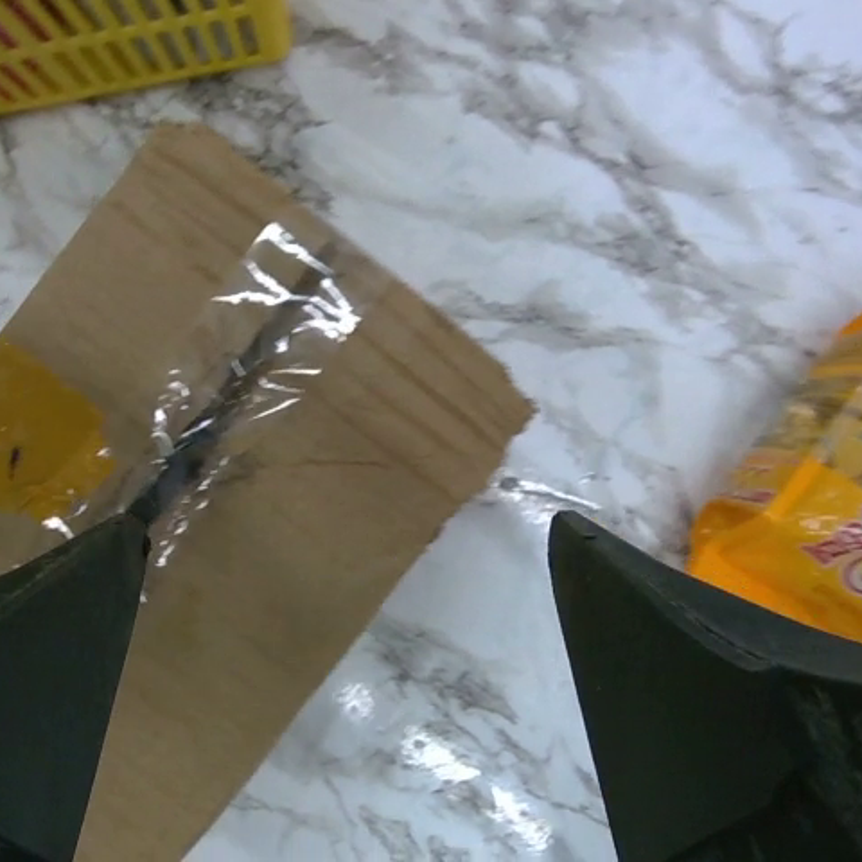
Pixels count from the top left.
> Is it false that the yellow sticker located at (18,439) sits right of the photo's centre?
Yes.
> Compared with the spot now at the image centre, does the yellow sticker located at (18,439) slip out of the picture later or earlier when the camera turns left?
Later.
